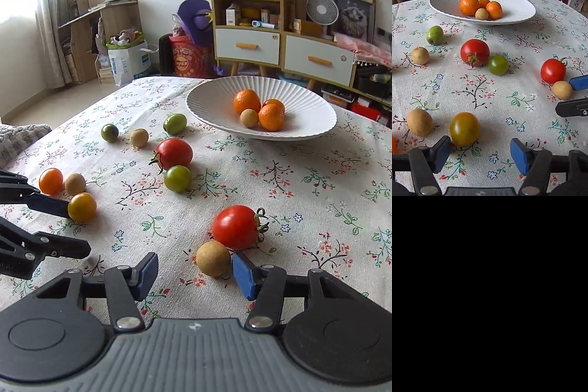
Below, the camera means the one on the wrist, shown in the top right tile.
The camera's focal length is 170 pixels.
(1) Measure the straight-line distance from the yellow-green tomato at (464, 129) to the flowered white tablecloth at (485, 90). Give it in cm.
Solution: 7.2 cm
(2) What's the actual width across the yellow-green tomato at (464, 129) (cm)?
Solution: 2.8 cm
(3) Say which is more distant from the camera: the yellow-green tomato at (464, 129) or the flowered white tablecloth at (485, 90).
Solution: The flowered white tablecloth
